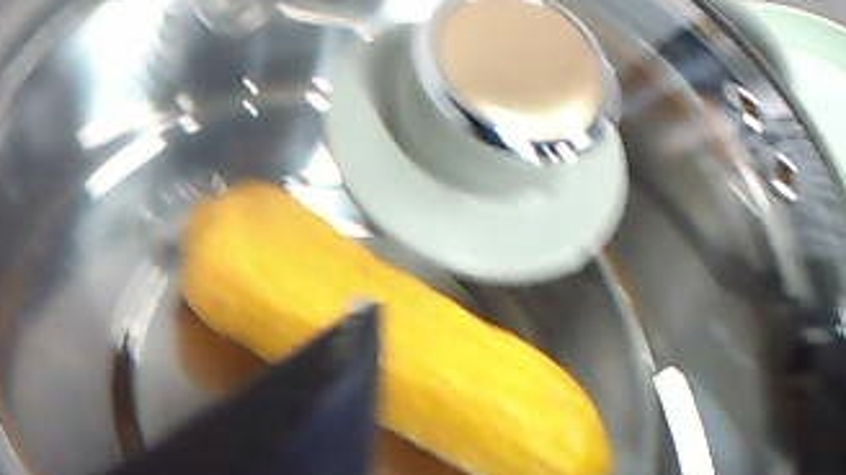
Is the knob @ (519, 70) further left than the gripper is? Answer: Yes.
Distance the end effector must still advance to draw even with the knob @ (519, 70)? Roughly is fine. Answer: Approximately 12 centimetres.
